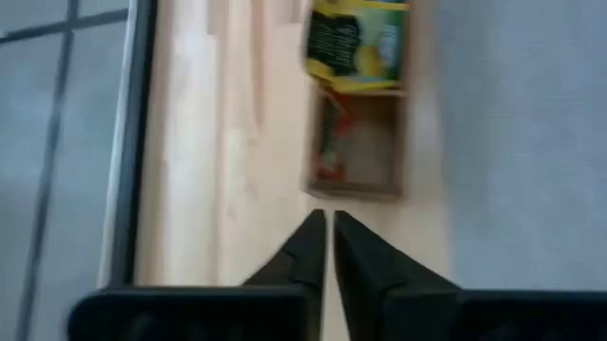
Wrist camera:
The spot at (43, 317) appears at a camera distance of 55.0 inches.
The red sachet at (331, 142) appears at a camera distance of 10.9 inches.
The spot at (505, 147) appears at a camera distance of 10.1 inches.
